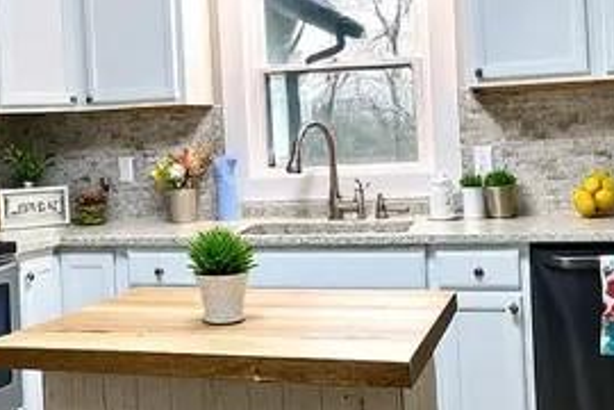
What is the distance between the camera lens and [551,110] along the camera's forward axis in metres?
3.55

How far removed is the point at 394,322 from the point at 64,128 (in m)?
2.76

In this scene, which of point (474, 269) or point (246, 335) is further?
point (474, 269)

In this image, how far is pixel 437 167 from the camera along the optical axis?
370 centimetres

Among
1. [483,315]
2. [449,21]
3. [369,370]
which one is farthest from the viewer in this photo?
[449,21]

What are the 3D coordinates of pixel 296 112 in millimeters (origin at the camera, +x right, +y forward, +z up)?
(-49, 3940, 421)

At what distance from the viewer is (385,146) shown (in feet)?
12.6

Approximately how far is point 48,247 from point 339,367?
2161 millimetres

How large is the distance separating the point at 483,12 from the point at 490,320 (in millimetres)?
1147

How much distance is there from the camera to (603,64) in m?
3.20

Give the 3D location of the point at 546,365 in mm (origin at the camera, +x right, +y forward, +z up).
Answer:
(805, 3015, -535)

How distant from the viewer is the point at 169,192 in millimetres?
3849

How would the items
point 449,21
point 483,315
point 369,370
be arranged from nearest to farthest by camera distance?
point 369,370, point 483,315, point 449,21

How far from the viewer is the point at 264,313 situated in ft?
6.43

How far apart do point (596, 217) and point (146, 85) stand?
6.23 ft

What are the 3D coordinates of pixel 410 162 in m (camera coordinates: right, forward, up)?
(0.44, 3.78, 0.19)

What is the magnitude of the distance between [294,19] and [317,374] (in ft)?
8.58

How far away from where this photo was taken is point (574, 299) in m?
2.96

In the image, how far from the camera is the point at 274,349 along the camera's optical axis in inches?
64.3

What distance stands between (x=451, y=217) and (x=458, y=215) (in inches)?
1.6

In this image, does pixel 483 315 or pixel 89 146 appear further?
pixel 89 146

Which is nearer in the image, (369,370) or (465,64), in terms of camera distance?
(369,370)

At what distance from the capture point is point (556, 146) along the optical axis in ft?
11.6
